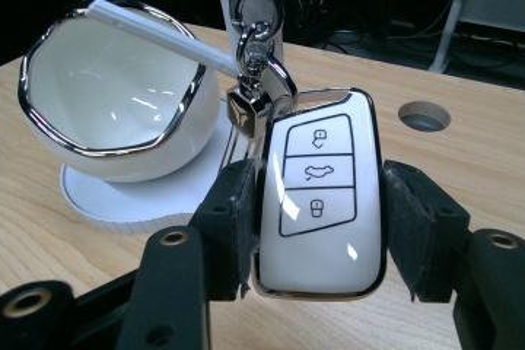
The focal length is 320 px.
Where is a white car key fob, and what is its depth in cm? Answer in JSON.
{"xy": [321, 248], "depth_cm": 8.6}
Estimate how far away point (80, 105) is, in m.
0.251
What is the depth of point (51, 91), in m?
0.232
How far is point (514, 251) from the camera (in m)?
0.064
